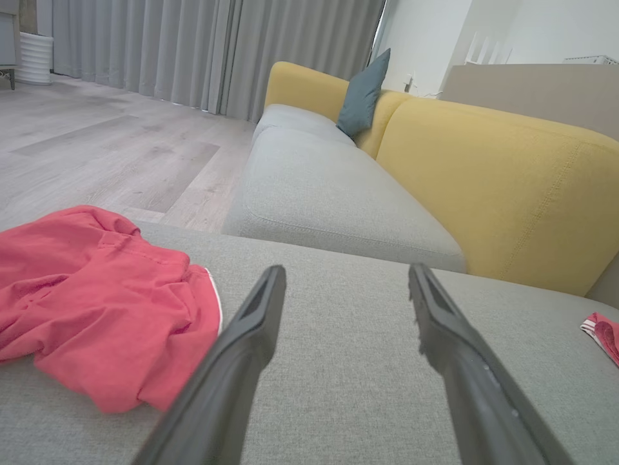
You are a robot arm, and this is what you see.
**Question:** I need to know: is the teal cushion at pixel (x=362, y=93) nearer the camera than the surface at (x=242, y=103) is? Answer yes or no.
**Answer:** Yes

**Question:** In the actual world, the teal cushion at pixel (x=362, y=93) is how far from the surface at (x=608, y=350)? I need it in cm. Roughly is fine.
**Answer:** Roughly 174 cm

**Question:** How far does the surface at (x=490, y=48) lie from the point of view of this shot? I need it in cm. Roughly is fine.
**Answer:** Roughly 163 cm

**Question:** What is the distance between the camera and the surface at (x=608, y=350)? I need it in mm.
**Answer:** Roughly 366 mm

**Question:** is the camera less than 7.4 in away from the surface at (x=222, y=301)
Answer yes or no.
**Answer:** No

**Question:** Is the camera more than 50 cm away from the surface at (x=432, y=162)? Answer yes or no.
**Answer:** Yes

